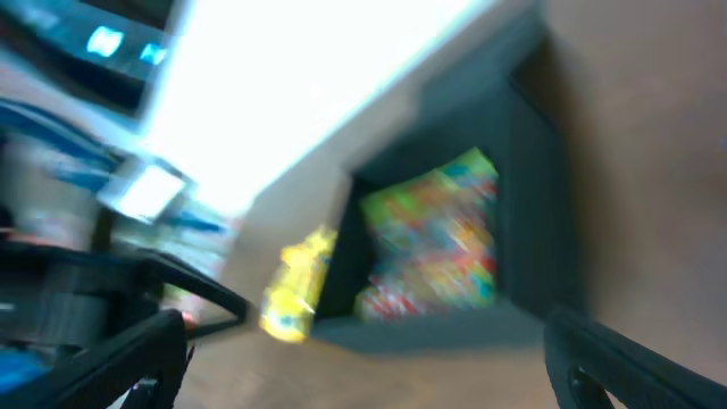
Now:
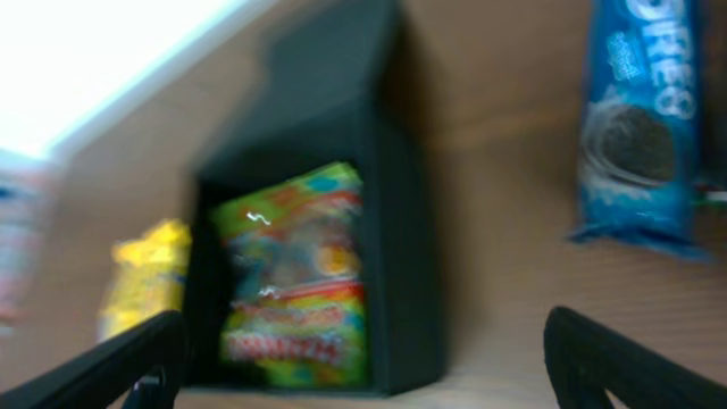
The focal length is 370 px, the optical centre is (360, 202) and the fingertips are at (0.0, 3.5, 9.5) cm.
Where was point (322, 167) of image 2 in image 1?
[458, 157]
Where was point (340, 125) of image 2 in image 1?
[476, 113]
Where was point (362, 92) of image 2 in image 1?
[500, 77]
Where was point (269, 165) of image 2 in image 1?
[412, 153]
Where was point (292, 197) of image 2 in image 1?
[431, 184]
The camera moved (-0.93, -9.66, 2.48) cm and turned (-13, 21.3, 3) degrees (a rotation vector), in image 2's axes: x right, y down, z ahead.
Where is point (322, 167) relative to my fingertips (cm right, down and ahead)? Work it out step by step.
Same point in image 1: (458, 157)
Lens distortion: small
Without the rotation = (458, 157) rotated by (13, -21.3, -3) degrees = (314, 68)
Parallax in y = 68 - 167 = -99 px
Pixels from centre = 68 - 202 = -134 px
Depth = (focal length * move down - pixels from centre * move ahead) / parallax = (370 * (-9.66) - (-134) * 2.48) / (-99) = (-3574.2 - (-332.32)) / (-99) = -3241.88 / (-99) = 32.7 cm
Right of the camera = (x - centre x) * depth / focal length = (322 - 360) * 32.7 / 370 = -3.4 cm
Down from the camera = (y - centre y) * depth / focal length = (167 - 202) * 32.7 / 370 = -3.1 cm
Offset = (right, down, depth) - fingertips = (-3.4, -3.1, 32.7) - (0.0, 3.5, 9.5) = (-3.4, -6.6, 23.2) cm
Between the fingers? no
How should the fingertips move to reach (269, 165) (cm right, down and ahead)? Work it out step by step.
Same point in image 1: (412, 153)
Lens distortion: small
Without the rotation = (412, 153) rotated by (13, -21.3, -3) degrees = (266, 61)
Parallax in y = 61 - 165 = -104 px
Pixels from centre = 61 - 202 = -141 px
Depth = (focal length * move down - pixels from centre * move ahead) / parallax = (370 * (-9.66) - (-141) * 2.48) / (-104) = (-3574.2 - (-349.68)) / (-104) = -3224.52 / (-104) = 31.0 cm
Right of the camera = (x - centre x) * depth / focal length = (269 - 360) * 31.0 / 370 = -7.6 cm
Down from the camera = (y - centre y) * depth / focal length = (165 - 202) * 31.0 / 370 = -3.1 cm
Offset = (right, down, depth) - fingertips = (-7.6, -3.1, 31.0) - (0.0, 3.5, 9.5) = (-7.6, -6.6, 21.5) cm
Between the fingers? no
